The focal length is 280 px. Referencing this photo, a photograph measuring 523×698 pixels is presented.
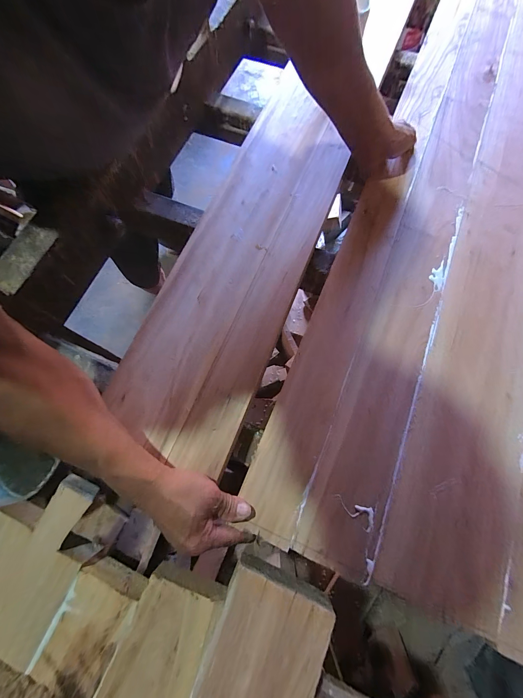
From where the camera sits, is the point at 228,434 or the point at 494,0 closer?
the point at 228,434

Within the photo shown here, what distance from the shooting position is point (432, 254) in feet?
1.537

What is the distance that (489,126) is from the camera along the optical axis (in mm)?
570

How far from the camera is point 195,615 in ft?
1.056

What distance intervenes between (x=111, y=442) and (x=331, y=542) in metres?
0.283

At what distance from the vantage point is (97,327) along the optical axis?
1.218m

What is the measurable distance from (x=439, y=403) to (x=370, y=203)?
13.46 inches

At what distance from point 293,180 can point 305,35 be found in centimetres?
19.2

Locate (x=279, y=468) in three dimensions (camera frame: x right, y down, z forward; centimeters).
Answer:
(2.3, 15.6, 36.9)

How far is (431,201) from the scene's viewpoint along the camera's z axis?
506 millimetres

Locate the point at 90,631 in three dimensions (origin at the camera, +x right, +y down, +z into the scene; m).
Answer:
(-0.195, 0.320, 0.323)

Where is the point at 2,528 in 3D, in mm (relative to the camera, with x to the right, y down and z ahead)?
(-318, 221, 349)

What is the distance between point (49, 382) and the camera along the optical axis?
0.939ft

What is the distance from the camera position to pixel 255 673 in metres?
0.306

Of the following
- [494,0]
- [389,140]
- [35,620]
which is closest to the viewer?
[35,620]

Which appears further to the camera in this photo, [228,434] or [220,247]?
[220,247]

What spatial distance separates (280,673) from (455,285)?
1.808 ft

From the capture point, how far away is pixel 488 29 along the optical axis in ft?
2.199

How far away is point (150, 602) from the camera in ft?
1.071

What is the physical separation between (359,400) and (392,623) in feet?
2.645

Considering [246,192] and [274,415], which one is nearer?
[274,415]

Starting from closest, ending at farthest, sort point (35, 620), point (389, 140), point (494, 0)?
1. point (35, 620)
2. point (389, 140)
3. point (494, 0)

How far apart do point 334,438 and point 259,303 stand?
222 mm
